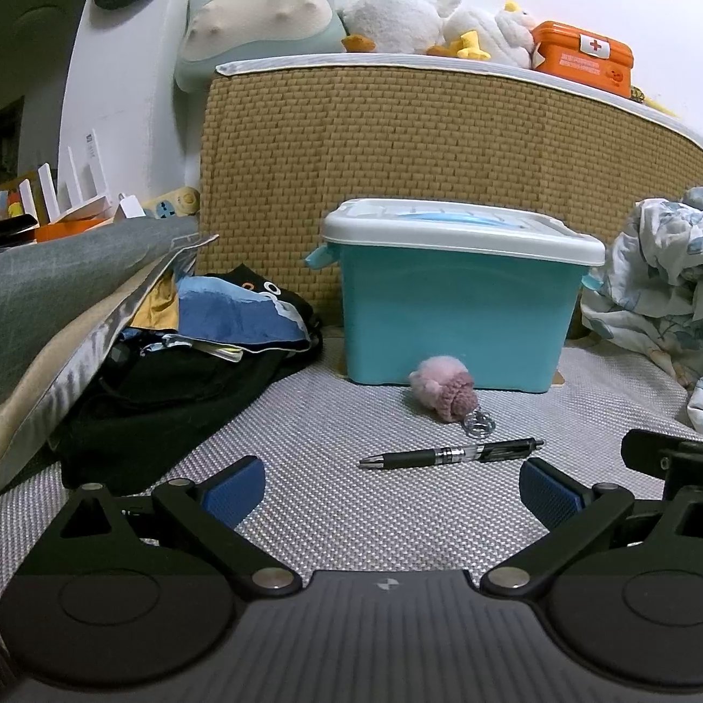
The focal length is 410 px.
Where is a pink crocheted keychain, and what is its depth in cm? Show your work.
Pixel: (443, 384)
Edge pixels: (423, 362), (488, 436)
Size in the image = √((488 - 423)² + (436 - 362)²) = 98 px
True size ≈ 8.3 cm
Distance = focal length · true size / size in the image = 410 · 8.3 / 98 = 34.7 cm
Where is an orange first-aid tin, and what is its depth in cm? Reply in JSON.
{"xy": [584, 57], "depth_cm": 50.7}
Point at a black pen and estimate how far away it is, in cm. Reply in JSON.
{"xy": [518, 448], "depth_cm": 29.6}
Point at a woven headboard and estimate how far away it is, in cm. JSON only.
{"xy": [293, 143], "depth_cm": 52.4}
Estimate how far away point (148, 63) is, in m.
0.472
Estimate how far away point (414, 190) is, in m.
0.554
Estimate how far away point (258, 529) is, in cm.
21.5
